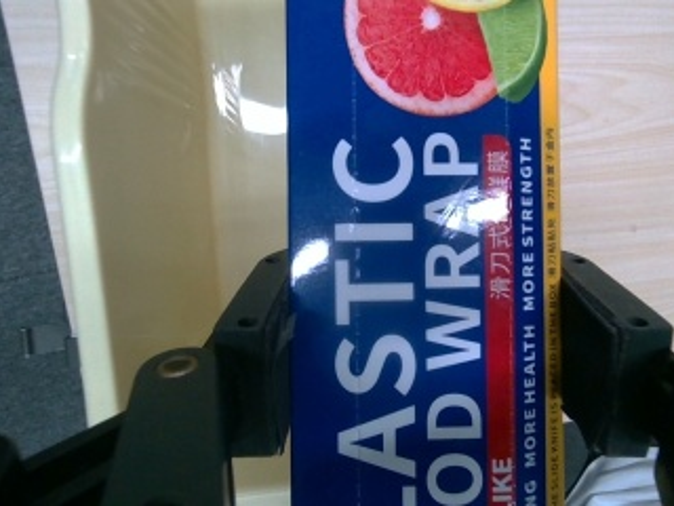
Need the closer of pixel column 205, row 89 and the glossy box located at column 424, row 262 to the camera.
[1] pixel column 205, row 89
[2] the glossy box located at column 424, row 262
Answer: [2] the glossy box located at column 424, row 262
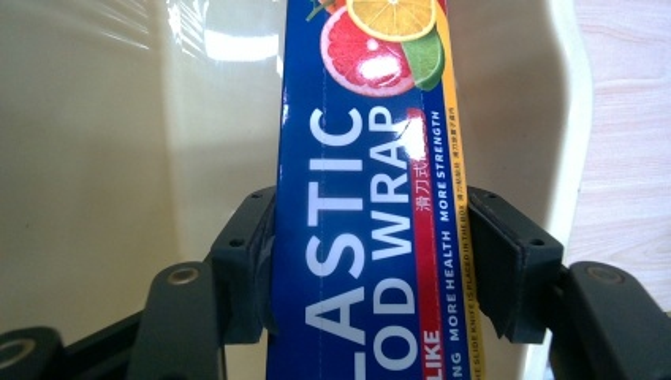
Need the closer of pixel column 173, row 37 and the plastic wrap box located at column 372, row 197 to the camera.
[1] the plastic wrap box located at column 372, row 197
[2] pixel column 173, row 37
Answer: [1] the plastic wrap box located at column 372, row 197
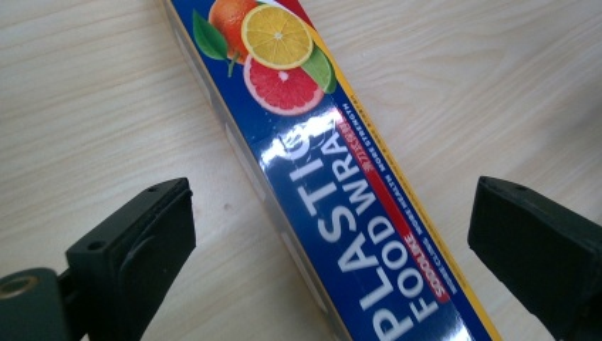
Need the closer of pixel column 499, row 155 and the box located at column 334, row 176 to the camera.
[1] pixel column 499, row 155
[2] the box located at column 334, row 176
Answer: [2] the box located at column 334, row 176
